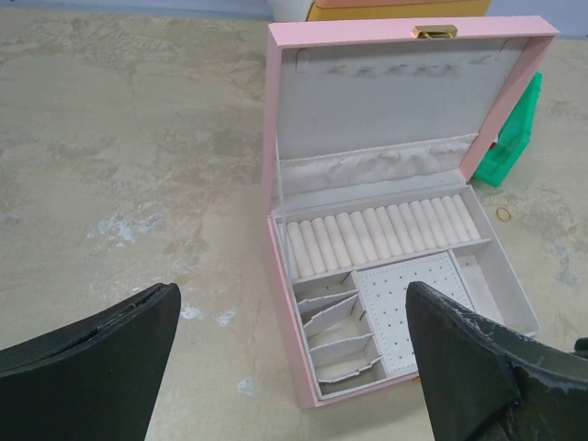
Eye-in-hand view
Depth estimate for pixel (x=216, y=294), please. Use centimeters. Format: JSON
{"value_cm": 41.3}
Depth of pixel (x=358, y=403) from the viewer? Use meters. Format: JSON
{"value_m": 0.383}
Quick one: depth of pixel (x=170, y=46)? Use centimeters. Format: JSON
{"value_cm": 56.2}
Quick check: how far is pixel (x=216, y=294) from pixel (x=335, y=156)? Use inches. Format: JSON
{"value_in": 7.4}
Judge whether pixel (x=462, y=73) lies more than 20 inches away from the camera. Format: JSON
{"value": false}
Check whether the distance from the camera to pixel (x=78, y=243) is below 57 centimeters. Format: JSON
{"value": true}
